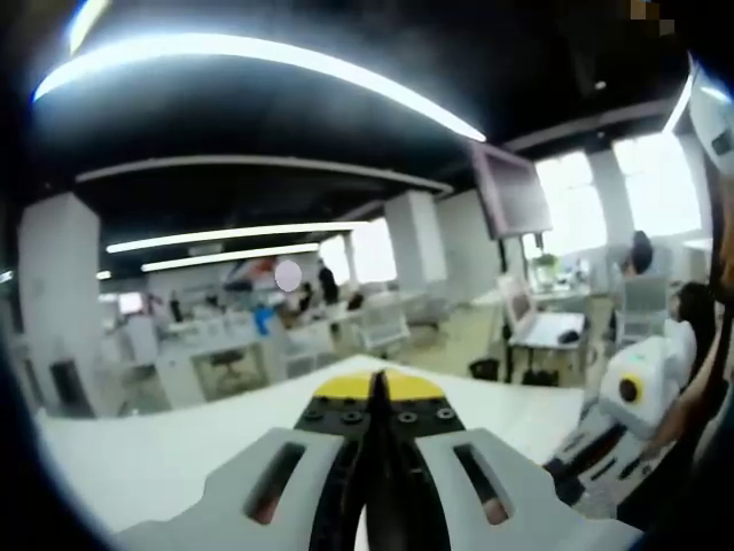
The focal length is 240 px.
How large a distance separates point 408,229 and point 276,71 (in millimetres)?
3587

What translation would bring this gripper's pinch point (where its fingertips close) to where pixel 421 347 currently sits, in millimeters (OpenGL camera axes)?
(653, -1106, -3272)

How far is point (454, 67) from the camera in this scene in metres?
1.859

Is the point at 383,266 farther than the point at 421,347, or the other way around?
the point at 383,266

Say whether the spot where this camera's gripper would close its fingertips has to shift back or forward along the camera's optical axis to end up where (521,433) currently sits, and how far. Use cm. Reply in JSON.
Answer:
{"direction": "forward", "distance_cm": 32.4}

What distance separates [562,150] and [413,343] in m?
4.439

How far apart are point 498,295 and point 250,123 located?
327.8cm

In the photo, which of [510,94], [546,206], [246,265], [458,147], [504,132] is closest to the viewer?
[546,206]

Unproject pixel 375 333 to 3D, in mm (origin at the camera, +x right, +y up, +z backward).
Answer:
(-14, -694, -2527)

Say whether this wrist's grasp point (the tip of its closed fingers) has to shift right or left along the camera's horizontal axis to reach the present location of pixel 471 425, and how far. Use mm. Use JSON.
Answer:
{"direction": "right", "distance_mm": 277}

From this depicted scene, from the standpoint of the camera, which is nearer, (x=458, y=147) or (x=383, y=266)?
(x=458, y=147)

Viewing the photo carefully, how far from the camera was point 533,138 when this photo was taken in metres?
2.889

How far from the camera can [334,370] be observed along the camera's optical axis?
1196 mm

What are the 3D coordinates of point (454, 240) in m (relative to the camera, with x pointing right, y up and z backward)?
(1.706, 0.599, -5.154)

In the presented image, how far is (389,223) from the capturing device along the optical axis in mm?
4976

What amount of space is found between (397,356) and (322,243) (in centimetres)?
338.2

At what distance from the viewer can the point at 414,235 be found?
4547 mm

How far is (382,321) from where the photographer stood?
110.88 inches

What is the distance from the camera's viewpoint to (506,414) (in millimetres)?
551

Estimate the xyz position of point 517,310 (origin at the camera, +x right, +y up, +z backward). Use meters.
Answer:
(0.548, -0.166, -0.829)

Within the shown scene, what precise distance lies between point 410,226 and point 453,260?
136.9 centimetres

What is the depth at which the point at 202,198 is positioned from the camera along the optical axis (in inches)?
119.33

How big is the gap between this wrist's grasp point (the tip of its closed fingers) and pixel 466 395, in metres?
0.790

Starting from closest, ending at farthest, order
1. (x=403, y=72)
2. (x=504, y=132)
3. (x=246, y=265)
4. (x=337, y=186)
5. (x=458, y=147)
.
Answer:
(x=403, y=72) < (x=504, y=132) < (x=458, y=147) < (x=337, y=186) < (x=246, y=265)

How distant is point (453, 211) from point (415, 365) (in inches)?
140.49

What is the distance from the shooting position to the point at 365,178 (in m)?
4.311
